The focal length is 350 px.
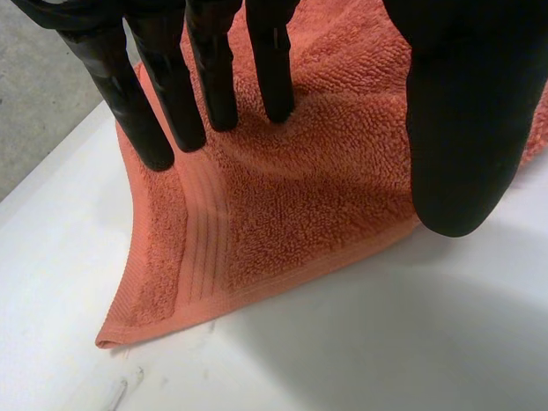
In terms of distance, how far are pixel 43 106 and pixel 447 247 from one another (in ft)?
2.194

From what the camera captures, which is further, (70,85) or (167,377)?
(70,85)

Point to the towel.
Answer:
(280, 212)

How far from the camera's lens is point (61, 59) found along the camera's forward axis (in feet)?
1.901

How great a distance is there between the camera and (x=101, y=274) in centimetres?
22.0

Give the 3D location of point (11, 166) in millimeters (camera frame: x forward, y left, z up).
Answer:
(568, 438, 65)

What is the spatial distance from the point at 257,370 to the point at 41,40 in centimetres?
66.1

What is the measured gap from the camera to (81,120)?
617 mm

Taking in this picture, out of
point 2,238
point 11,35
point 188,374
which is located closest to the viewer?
point 188,374

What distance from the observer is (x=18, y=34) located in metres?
0.538

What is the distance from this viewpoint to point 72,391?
0.167 m

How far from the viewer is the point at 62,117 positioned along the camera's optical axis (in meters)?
0.599

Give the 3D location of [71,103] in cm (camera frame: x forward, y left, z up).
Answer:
(60.3, 35.6, 18.0)

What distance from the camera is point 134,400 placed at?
14.2 centimetres

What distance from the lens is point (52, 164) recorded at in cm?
51.0

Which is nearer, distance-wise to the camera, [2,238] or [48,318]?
[48,318]

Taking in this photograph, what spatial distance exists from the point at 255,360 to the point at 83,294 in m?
0.148
